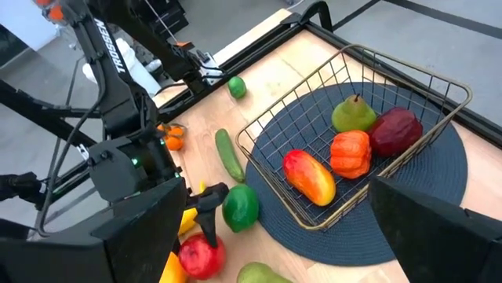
Going from the top of the image toward the bottom, which do you get to later: the lumpy orange-red toy fruit seen at (351, 148) or the green fruit seen at (239, 207)?
A. the lumpy orange-red toy fruit B. the green fruit
=> B
For someone behind the camera facing the same way, is the lumpy orange-red toy fruit seen at (351, 148) on their right-hand side?
A. yes B. no
=> A
If this photo were mirrored by mistake, on which side of the lumpy orange-red toy fruit seen at (351, 148) would the green fruit seen at (239, 207) appear, left or right?
A. left B. right
=> B
